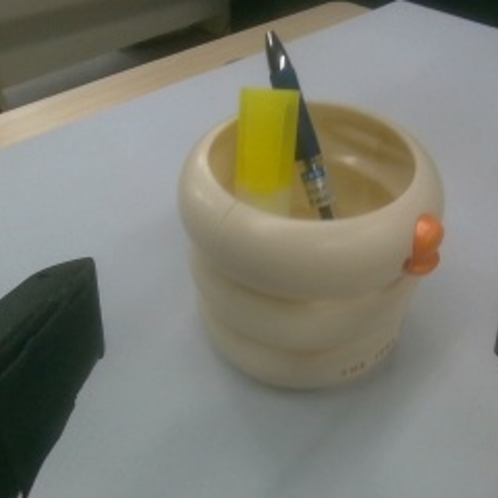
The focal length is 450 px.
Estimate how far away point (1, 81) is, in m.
1.328
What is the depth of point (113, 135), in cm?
36.2
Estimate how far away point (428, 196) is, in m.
0.156
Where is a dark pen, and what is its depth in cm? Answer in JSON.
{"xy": [285, 79], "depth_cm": 18.6}
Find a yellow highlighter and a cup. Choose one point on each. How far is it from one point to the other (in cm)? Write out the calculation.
Yellow highlighter: pixel (270, 106), depth ~ 17.5 cm
Cup: pixel (306, 281), depth ~ 14.9 cm
Gap in the image plane ~ 6.7 cm
Depth gap = 17.5 - 14.9 = 2.6 cm
Straight-line distance = sqrt(gap in the image plane**2 + depth gap**2) = sqrt(6.7**2 + 2.6**2) = 7.2 cm
